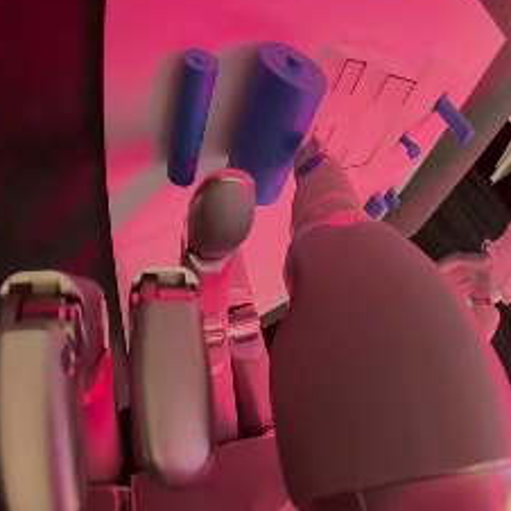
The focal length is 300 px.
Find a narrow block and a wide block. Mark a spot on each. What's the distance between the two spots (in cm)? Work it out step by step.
Narrow block: at (191, 116), depth ≈ 11.0 cm
Wide block: at (281, 111), depth ≈ 11.9 cm
Gap in the image plane ≈ 3.5 cm
Depth gap = 11.9 - 11.0 = 0.9 cm
Distance = √(gap in the image plane² + depth gap²) = √(3.5² + 0.9²) = 3.6 cm
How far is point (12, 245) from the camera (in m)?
0.107
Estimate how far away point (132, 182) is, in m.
0.131
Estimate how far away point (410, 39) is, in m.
0.177
